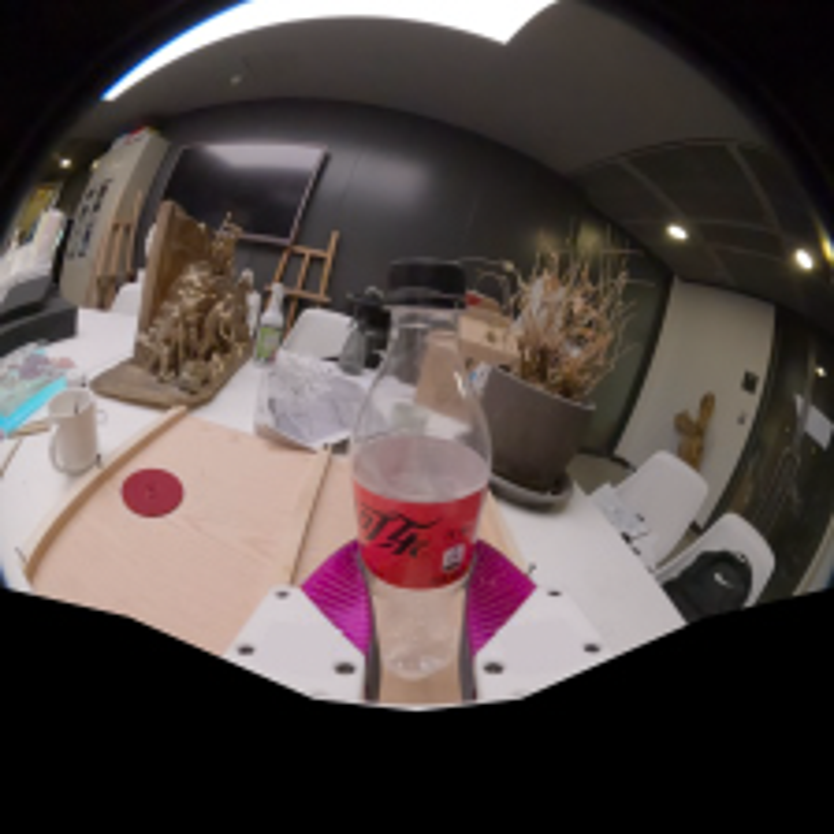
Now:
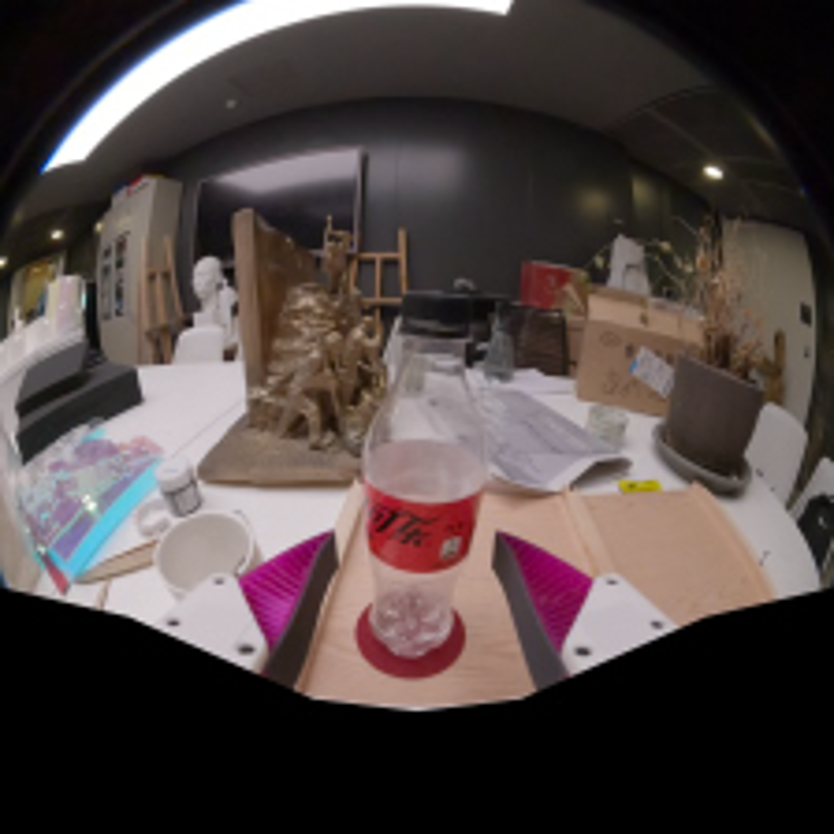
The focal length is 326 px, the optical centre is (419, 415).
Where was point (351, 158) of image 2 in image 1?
[314, 154]
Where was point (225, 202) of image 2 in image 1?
[197, 171]
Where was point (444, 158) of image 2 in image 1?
[403, 172]
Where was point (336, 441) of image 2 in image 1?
[174, 378]
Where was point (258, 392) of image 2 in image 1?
[141, 337]
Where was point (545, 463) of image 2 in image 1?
[320, 429]
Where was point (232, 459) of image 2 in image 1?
[112, 379]
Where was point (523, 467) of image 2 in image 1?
[300, 428]
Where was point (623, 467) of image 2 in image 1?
hidden
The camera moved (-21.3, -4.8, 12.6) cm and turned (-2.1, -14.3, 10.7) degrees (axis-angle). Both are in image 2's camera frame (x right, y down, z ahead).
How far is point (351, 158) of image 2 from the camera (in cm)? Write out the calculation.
Match in image 1: (314, 154)
Lens distortion: too large to triangulate
Estimated depth: about 178.0 cm
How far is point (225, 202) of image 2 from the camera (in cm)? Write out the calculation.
Match in image 1: (197, 171)
Lens distortion: too large to triangulate
Estimated depth: about 181.7 cm
